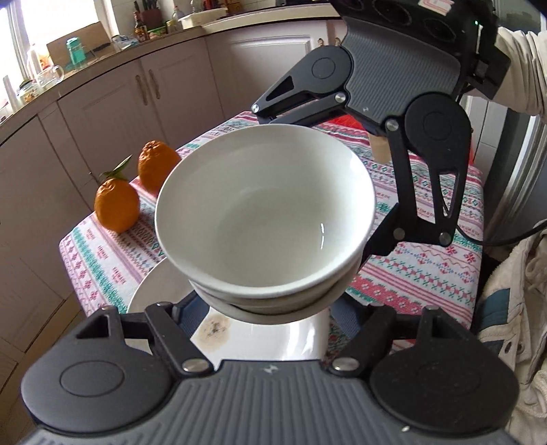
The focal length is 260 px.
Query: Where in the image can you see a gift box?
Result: gift box not found
Query: Find any counter. Give the pixel, then the depth in centimetres.
Result: (191, 35), 86.0 cm
